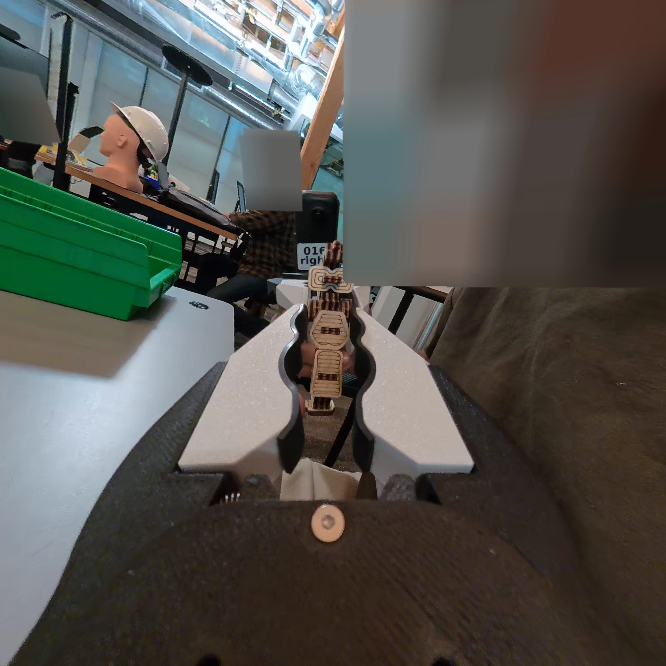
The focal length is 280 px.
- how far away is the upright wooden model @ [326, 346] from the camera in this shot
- 136 millimeters.
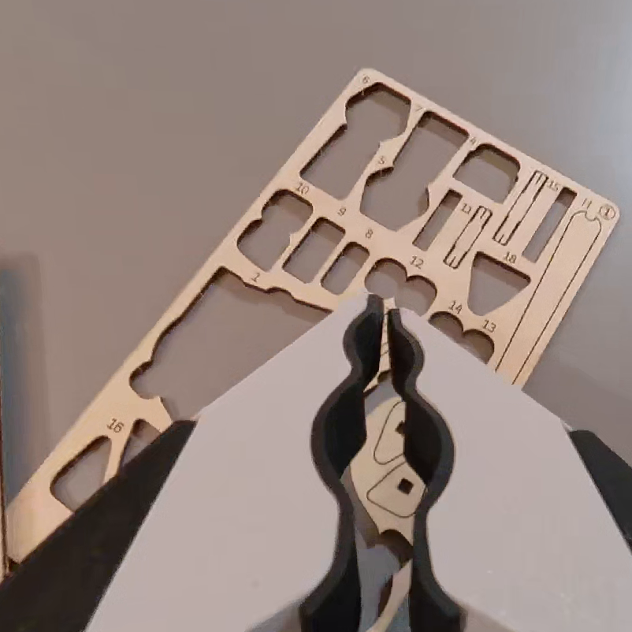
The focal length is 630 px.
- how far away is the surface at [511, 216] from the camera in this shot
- 182 millimeters.
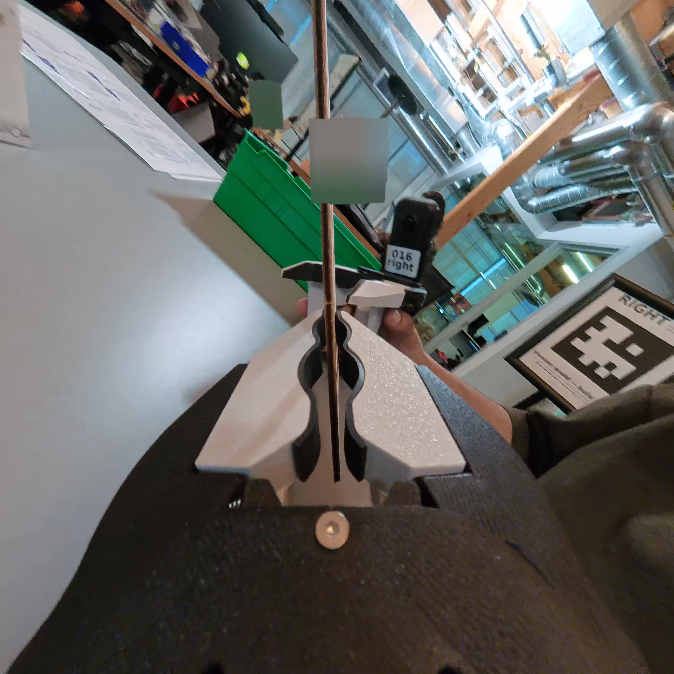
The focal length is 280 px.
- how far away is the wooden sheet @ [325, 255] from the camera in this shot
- 108 millimeters.
